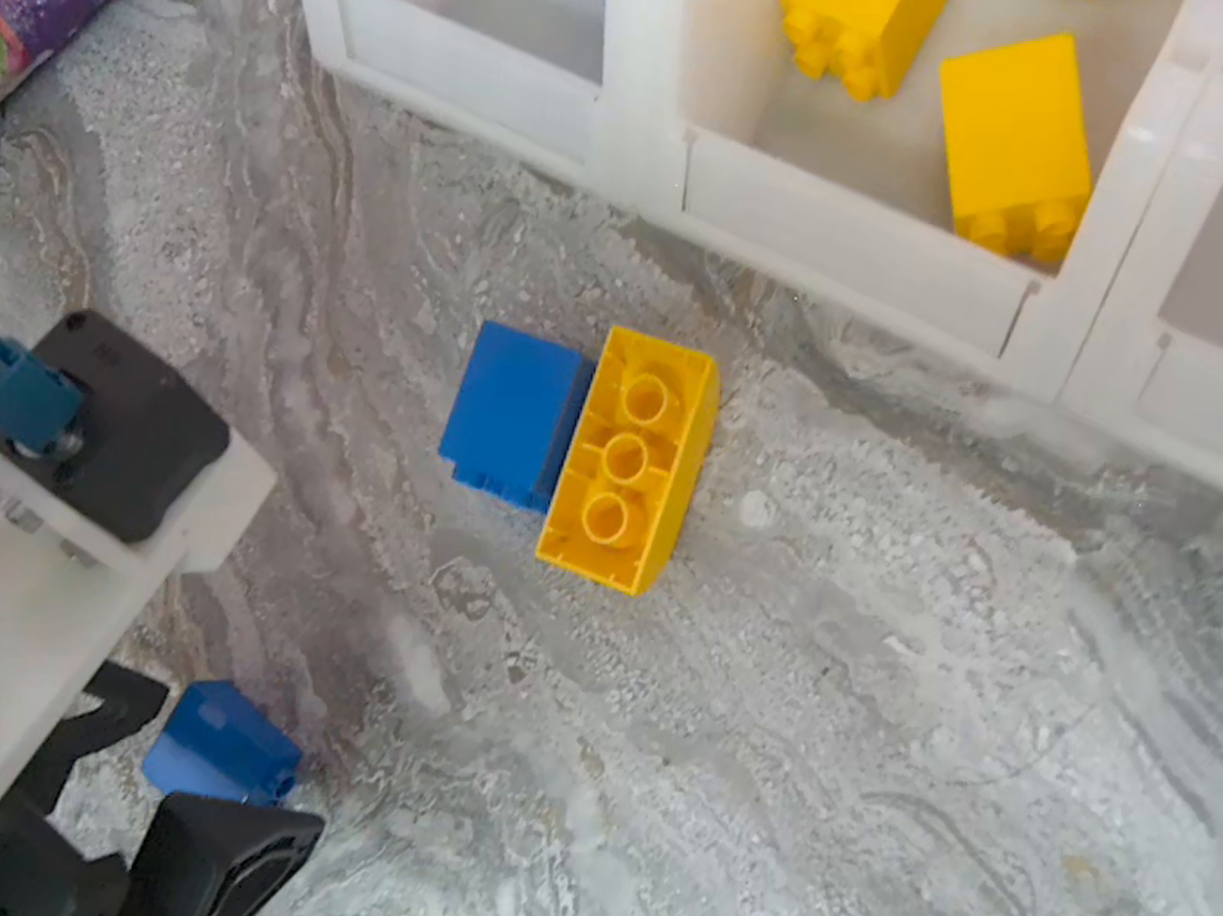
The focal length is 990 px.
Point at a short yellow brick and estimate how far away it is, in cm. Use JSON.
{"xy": [1021, 172], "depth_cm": 23.8}
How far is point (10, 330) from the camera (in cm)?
36.9
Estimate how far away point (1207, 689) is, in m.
0.245
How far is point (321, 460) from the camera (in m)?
0.324
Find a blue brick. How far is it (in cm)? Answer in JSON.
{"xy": [522, 392], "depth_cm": 27.2}
